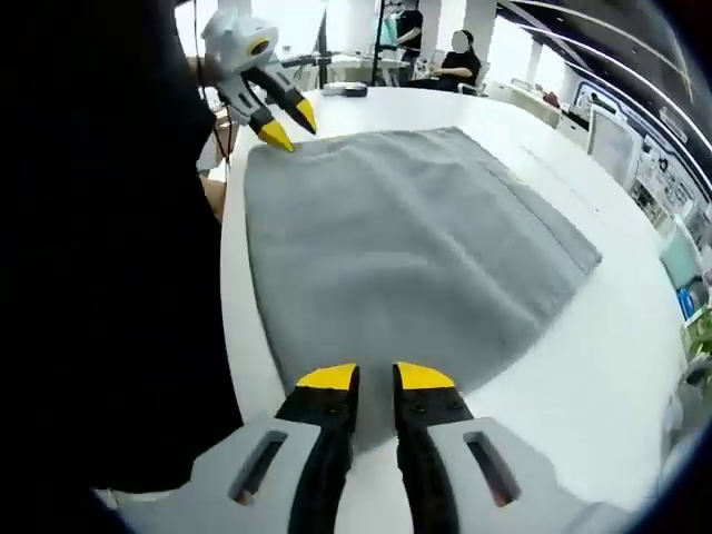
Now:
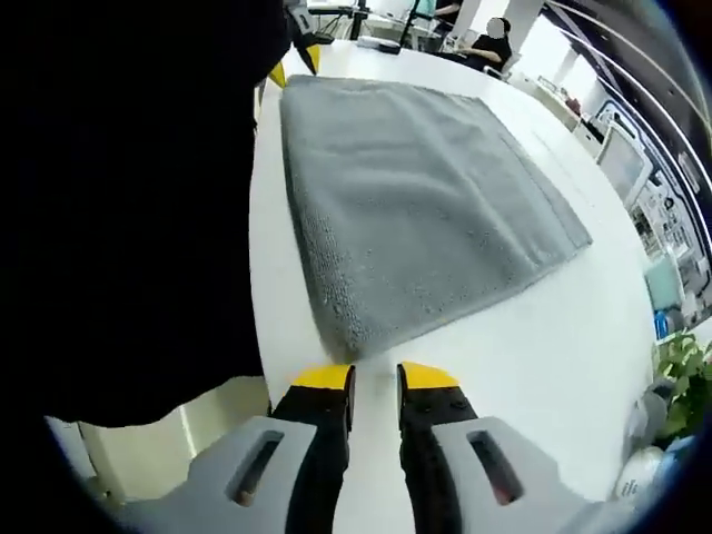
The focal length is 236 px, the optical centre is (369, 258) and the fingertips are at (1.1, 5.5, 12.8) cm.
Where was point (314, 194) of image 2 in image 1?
[278, 298]
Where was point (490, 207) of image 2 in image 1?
[479, 268]
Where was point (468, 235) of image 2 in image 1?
[456, 312]
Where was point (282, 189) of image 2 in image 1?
[248, 292]
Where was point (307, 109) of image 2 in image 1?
[268, 189]
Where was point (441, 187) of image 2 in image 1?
[421, 261]
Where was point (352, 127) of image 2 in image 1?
[317, 202]
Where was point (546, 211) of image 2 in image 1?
[547, 243]
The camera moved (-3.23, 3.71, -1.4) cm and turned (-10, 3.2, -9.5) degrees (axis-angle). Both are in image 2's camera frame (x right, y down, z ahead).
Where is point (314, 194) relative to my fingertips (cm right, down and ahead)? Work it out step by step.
Match in image 1: (278, 298)
Lens distortion: small
Without the rotation = (278, 298) rotated by (10, -3.2, 9.5) degrees = (261, 240)
Shift in x = 261 - 314 = -53 px
Pixels from centre = 261 - 369 = -108 px
Depth = (focal length × move right - pixels from centre × move ahead) / shift = (236 × (-3.23) - (-108) × (-1.4)) / (-53) = (-762.28 - 151.2) / (-53) = -913.48 / (-53) = 17.2 cm
Right of the camera ≈ -4.2 cm
Down from the camera ≈ -4.9 cm
From the fingertips = (right, down, depth) - fingertips = (-4.2, -4.9, 17.2) - (1.1, 5.5, 12.8) = (-5.3, -10.4, 4.4) cm
Between the fingers? no
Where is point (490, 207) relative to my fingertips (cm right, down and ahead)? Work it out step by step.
Match in image 1: (479, 268)
Lens distortion: too large to triangulate
Depth ≈ 20.1 cm
Right of the camera ≈ 11.5 cm
Down from the camera ≈ -4.9 cm
From the fingertips = (right, down, depth) - fingertips = (11.5, -4.9, 20.1) - (1.1, 5.5, 12.8) = (10.4, -10.4, 7.3) cm
Between the fingers? no
